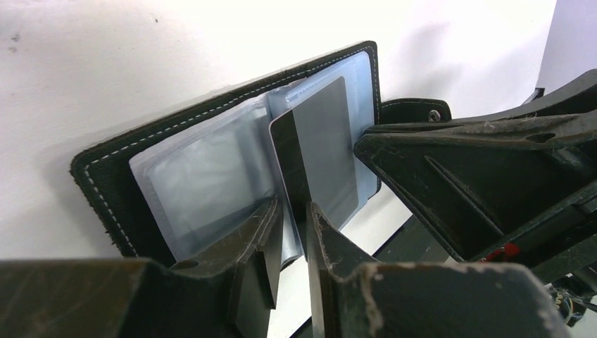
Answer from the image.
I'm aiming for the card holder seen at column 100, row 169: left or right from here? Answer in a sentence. In this image, the card holder seen at column 100, row 169 sits on the gripper's left.
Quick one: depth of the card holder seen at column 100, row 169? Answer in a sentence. The card holder seen at column 100, row 169 is at a depth of 0.093 metres.
